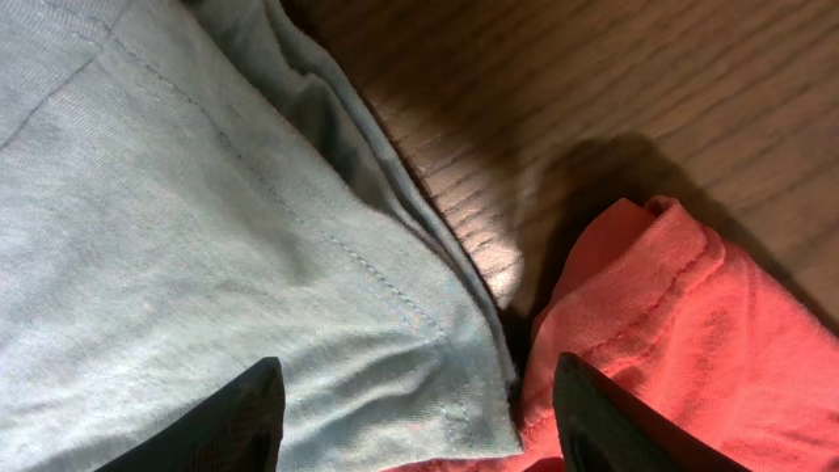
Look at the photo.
For the fingertips to be even with the cloth at (226, 237), the arm must advance 0.031 meters.
From the hand camera's perspective, the red garment at (669, 310) is offset from the gripper centerline by 0.014 meters up.
Lining the jaws up with the cloth at (226, 237) requires a translation of 0.051 meters to the left and 0.023 meters up.
The red garment at (669, 310) lies to the gripper's right.
